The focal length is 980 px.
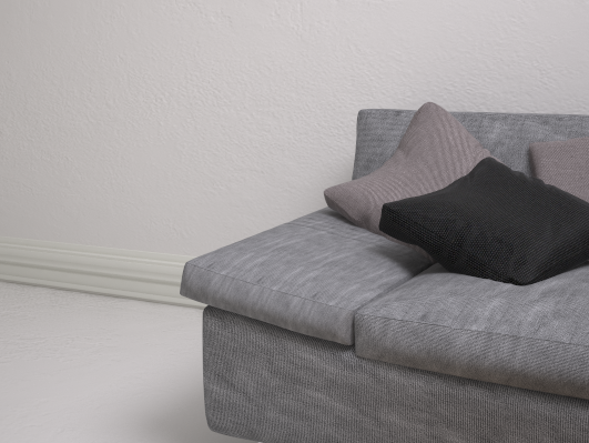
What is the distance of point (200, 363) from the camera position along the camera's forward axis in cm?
304

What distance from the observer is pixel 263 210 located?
341 centimetres

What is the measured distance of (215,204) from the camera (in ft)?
11.5

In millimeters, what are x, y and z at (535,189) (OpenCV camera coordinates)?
(555, -76, 2314)

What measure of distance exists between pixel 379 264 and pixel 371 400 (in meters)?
0.37

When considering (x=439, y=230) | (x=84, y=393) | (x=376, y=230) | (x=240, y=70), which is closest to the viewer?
(x=439, y=230)

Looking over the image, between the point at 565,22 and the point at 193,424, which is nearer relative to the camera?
the point at 193,424

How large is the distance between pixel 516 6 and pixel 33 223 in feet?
6.90

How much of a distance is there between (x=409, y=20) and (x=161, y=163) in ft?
3.56

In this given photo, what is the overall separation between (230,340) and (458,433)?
0.52 m

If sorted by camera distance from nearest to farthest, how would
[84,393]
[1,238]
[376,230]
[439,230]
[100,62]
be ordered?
[439,230] → [376,230] → [84,393] → [100,62] → [1,238]

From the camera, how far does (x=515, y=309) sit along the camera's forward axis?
1.95m

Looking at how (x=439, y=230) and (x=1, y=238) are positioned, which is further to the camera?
(x=1, y=238)

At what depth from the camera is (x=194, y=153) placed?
3.50m

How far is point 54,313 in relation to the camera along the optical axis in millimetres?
3596

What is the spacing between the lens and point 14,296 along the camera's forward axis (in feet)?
12.6

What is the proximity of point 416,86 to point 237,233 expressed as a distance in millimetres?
851

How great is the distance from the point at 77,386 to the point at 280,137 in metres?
1.07

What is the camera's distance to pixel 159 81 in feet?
11.5

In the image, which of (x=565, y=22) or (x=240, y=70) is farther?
(x=240, y=70)

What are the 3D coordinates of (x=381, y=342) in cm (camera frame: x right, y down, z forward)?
(17, 24, 198)

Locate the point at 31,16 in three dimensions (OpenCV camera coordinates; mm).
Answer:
(-1027, -800, 3739)

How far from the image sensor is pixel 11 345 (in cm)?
324
